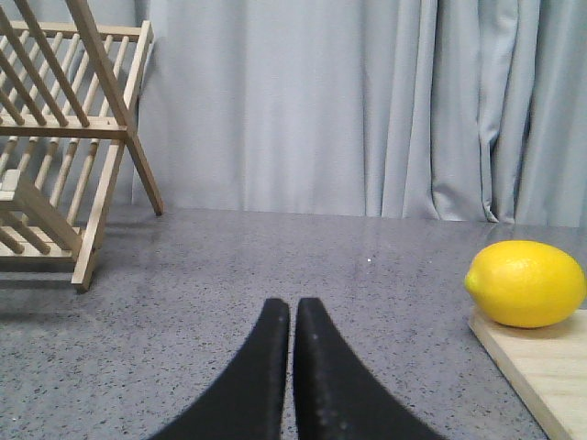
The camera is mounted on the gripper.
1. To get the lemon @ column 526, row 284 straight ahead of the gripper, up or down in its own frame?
down
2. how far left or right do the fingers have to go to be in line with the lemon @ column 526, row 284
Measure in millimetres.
right by 164
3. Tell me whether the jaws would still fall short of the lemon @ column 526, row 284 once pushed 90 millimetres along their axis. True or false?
True.
